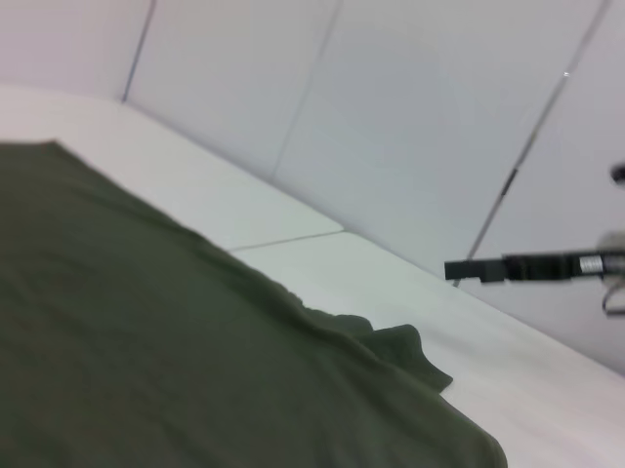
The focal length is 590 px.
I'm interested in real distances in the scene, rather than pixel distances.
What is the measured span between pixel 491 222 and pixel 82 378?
647mm

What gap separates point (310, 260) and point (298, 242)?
2.29 inches

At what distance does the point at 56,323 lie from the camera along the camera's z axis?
0.438 metres

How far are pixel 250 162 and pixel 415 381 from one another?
628 mm

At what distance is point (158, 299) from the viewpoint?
52.3 cm

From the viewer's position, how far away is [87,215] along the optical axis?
62.8 centimetres

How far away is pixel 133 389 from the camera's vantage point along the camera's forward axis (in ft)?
1.308

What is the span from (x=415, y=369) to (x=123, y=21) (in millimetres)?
852

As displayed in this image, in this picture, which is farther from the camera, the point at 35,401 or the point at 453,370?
the point at 453,370

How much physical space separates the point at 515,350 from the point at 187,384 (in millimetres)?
471

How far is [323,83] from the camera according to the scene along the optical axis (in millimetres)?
982

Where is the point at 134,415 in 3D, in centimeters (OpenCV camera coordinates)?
(-10.7, 11.2, 37.6)

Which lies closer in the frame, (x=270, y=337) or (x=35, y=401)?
(x=35, y=401)

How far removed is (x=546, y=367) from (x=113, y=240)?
1.720 feet

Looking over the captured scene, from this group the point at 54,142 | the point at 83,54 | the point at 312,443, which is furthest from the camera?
the point at 83,54

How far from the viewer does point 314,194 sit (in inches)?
39.81

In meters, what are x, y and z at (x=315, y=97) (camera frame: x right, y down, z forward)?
(0.017, -0.233, 0.991)

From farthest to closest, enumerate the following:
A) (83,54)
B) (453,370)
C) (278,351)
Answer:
(83,54) > (453,370) > (278,351)

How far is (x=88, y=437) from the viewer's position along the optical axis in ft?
1.132

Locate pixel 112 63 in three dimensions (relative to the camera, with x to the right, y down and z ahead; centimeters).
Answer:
(-36.0, -32.5, 112.0)

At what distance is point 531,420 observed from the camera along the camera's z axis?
22.72 inches

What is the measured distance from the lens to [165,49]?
1.128m

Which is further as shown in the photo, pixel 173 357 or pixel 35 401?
pixel 173 357
